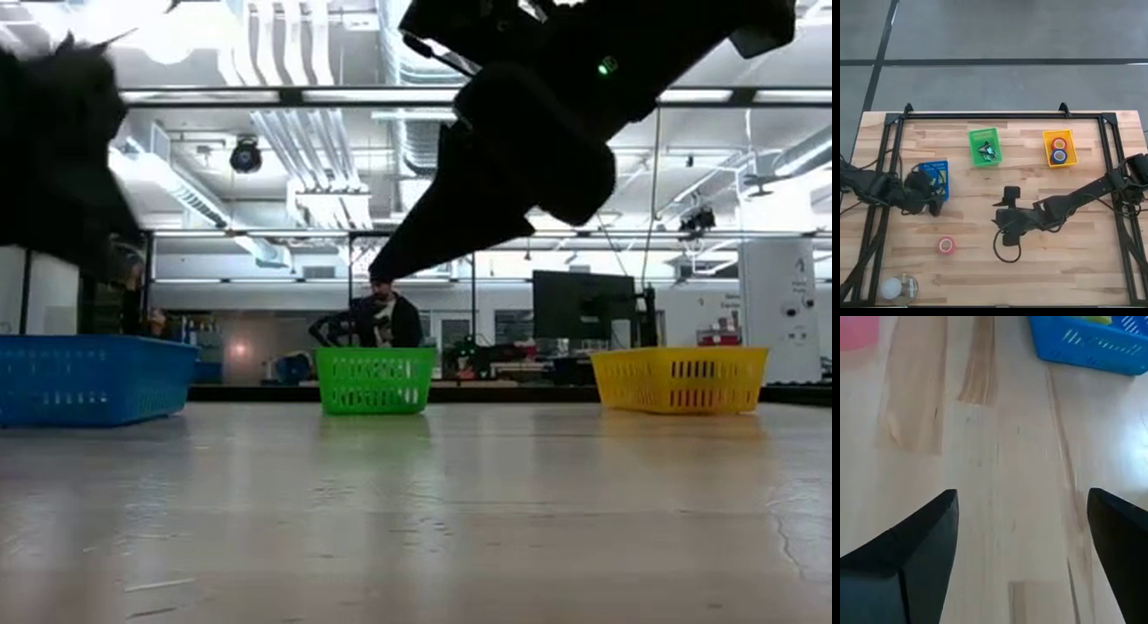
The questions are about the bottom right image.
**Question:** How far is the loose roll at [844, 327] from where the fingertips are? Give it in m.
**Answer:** 0.181

